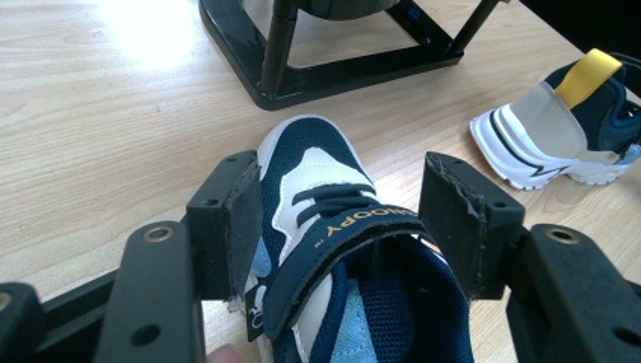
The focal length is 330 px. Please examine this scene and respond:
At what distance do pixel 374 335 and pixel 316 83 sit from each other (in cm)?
20.6

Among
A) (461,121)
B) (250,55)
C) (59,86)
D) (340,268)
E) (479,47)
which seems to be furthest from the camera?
(479,47)

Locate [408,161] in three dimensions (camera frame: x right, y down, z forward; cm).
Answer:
(7.6, -1.7, 27.7)

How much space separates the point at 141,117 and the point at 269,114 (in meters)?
0.09

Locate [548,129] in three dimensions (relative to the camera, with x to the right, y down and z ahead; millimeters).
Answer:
(193, -43, 273)

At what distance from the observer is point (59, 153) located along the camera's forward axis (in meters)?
0.20

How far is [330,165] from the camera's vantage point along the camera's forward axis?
0.19 metres

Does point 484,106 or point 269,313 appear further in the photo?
point 484,106

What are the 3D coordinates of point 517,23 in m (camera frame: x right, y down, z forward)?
(0.310, -0.245, 0.505)

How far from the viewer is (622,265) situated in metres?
0.28

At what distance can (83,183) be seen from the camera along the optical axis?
19.2 centimetres

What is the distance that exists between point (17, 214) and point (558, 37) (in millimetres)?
696

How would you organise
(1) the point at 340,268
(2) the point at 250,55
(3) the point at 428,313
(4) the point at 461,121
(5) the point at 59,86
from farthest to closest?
(4) the point at 461,121
(2) the point at 250,55
(5) the point at 59,86
(3) the point at 428,313
(1) the point at 340,268

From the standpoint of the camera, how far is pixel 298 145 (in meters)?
0.19

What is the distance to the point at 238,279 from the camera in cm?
8.4

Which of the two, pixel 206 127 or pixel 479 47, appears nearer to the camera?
pixel 206 127

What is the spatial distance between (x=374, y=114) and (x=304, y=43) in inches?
4.05

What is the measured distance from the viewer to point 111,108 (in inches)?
8.80

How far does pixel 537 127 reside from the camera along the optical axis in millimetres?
277

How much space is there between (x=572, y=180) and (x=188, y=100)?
368 mm

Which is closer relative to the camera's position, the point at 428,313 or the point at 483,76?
the point at 428,313

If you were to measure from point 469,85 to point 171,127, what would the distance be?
1.034ft

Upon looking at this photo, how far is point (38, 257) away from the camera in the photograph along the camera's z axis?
0.544ft
